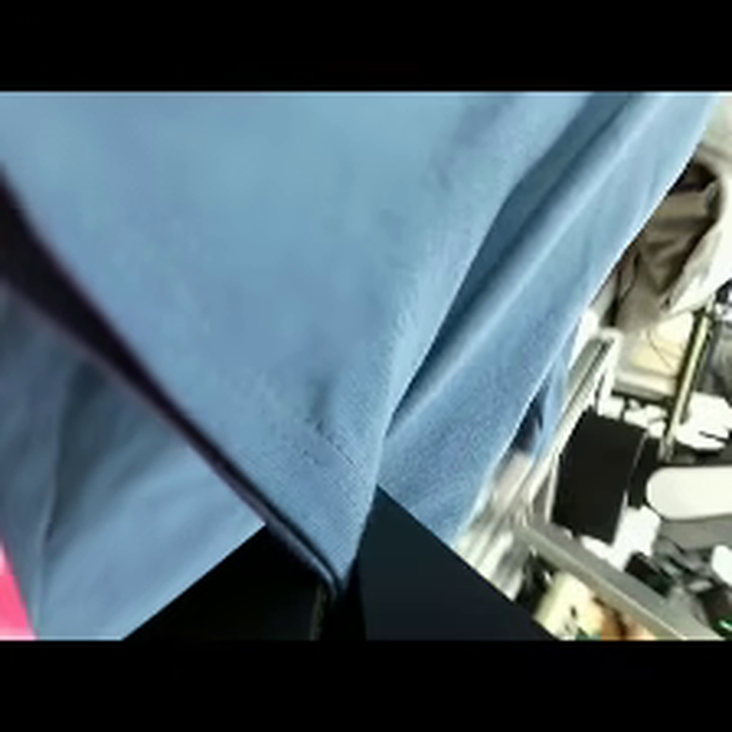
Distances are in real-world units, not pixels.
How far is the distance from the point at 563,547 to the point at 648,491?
0.172 m

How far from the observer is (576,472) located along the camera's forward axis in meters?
0.812

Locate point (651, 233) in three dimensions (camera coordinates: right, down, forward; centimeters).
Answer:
(33.4, -15.6, 84.4)

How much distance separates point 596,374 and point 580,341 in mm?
67

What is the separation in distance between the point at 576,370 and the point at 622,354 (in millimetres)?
249

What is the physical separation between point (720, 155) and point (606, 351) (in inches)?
9.98

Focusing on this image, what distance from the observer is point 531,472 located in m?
0.749

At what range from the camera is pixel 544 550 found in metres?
0.666

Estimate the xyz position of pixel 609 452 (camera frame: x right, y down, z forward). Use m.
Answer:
(0.272, 0.075, 0.796)

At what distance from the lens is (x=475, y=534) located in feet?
2.186

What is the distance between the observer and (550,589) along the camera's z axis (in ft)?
3.211

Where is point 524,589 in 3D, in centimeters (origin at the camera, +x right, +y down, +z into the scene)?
(20.0, 23.1, 85.8)

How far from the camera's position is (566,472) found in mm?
817

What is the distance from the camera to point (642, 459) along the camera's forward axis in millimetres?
791

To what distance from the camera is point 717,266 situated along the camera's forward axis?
865 millimetres

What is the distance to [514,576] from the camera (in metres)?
0.809

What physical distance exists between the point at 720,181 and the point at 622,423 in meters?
0.258

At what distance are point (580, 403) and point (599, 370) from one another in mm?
81
